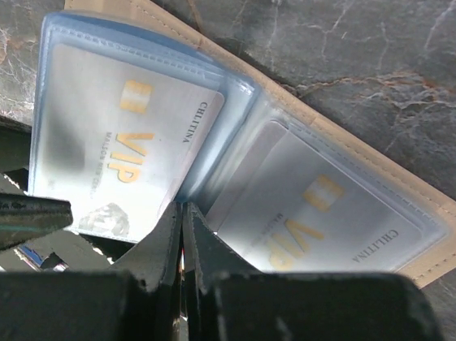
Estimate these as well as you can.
Where should a highlight box go to cover the credit card at (128,118), left or right?
(1) right
(2) left
Answer: (2)
If the camera swivels sideways, in which direction, right or left, does the credit card at (128,118) get centred before it is lost?
(1) right
(2) left
Answer: (2)
